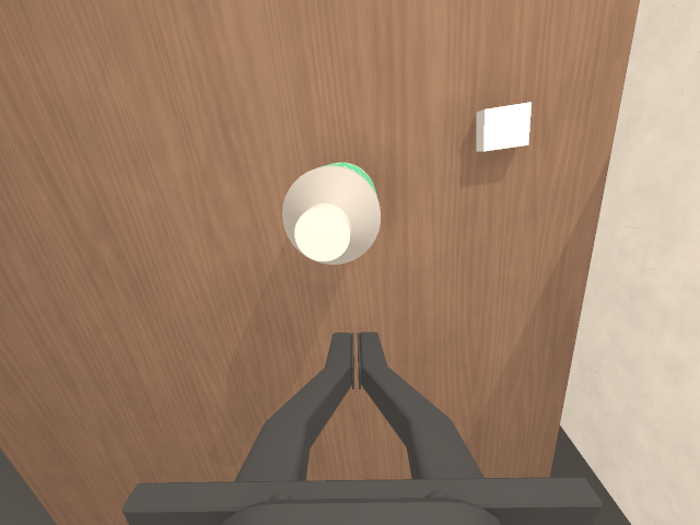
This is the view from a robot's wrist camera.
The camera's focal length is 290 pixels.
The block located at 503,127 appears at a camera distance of 24.2 cm.
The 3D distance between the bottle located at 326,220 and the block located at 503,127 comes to 19.1 cm.
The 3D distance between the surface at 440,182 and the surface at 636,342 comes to 58.5 cm.
